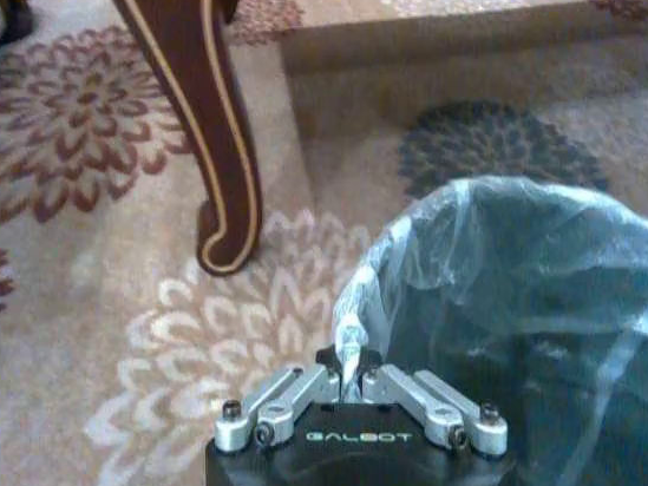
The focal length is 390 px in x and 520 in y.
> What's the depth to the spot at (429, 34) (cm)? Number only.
95.2
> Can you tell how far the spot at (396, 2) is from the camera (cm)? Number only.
105.3
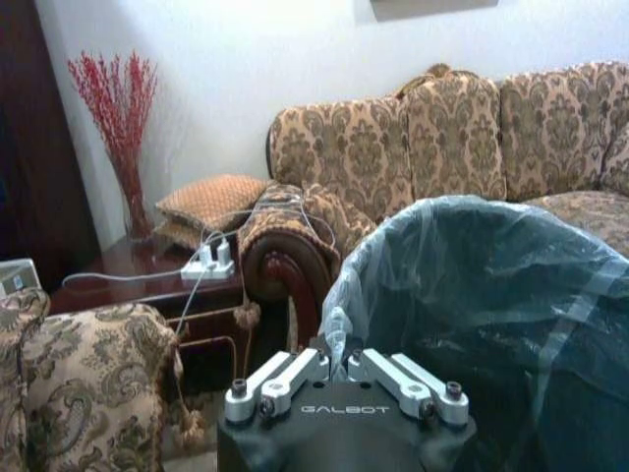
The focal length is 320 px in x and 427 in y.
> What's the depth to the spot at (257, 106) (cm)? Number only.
192.2
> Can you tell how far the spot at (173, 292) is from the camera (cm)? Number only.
125.8
